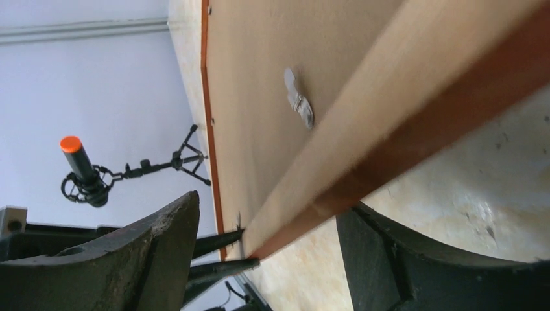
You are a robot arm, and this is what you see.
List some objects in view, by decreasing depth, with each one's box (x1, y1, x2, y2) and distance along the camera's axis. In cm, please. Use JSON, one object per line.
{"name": "silver metal piece", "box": [0, 18, 169, 45], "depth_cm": 75.5}
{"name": "black orange cylinder", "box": [60, 136, 108, 207], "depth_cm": 61.1}
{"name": "silver metal piece", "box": [233, 211, 246, 259], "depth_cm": 19.2}
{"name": "silver metal piece", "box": [0, 206, 27, 238], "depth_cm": 14.0}

